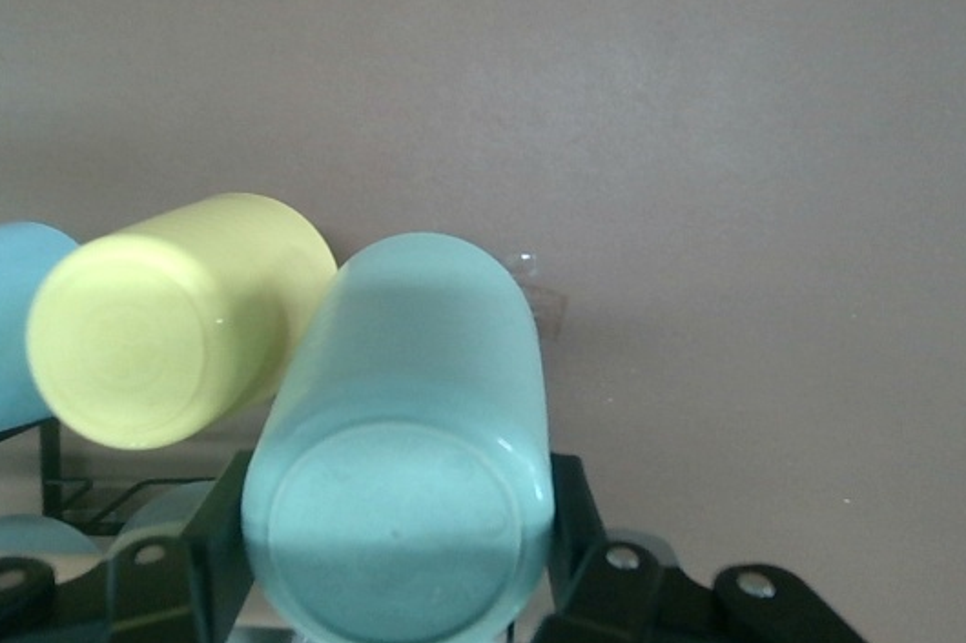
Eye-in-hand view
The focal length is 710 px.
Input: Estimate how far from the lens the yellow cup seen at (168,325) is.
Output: Approximately 17.3 centimeters.
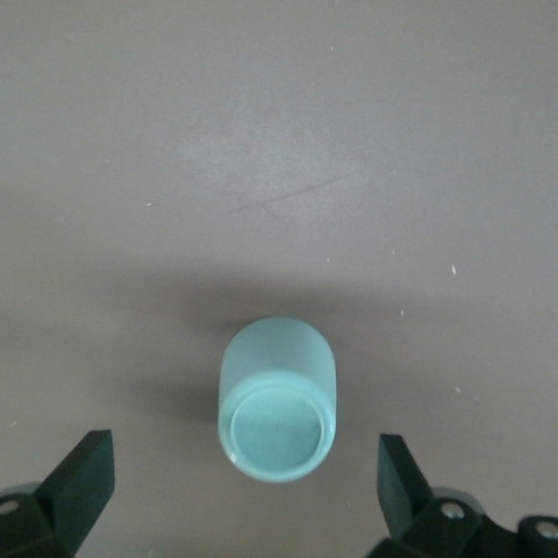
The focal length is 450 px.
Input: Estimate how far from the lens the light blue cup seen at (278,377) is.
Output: Approximately 21.1 centimeters.
